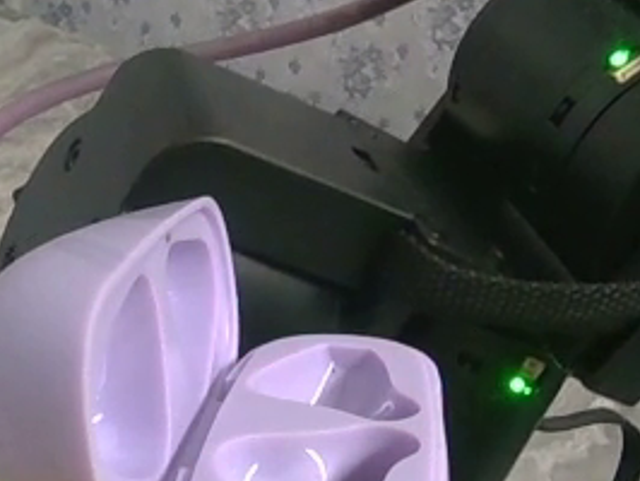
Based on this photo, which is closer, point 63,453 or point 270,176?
point 63,453

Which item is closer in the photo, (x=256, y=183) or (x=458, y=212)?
(x=256, y=183)

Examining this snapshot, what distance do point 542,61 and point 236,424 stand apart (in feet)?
0.442

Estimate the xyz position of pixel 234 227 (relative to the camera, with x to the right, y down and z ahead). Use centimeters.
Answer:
(-1.5, -0.2, 16.3)

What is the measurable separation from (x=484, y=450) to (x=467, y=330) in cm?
3.0

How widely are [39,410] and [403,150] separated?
0.152 m

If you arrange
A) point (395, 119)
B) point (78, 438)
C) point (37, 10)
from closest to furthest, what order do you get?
point (78, 438), point (395, 119), point (37, 10)

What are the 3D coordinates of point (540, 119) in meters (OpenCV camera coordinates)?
(0.043, -0.024, 0.186)

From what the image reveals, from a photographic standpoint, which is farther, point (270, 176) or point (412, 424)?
point (270, 176)

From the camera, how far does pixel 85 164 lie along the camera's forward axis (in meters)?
0.171

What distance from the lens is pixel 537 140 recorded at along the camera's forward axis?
18.6cm

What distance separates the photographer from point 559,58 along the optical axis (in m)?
0.189

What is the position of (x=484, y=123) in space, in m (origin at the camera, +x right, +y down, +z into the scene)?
(0.035, -0.025, 0.202)

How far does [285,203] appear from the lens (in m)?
0.163

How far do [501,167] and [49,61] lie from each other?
0.590 m

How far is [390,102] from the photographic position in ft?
2.551

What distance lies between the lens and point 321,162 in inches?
6.68

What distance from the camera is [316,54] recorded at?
78.5 cm

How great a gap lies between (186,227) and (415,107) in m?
0.697

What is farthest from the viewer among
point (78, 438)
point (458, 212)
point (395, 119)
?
point (395, 119)

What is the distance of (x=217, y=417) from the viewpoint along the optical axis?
8.0cm

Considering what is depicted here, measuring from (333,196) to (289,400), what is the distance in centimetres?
8.4

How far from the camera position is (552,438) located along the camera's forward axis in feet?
1.629
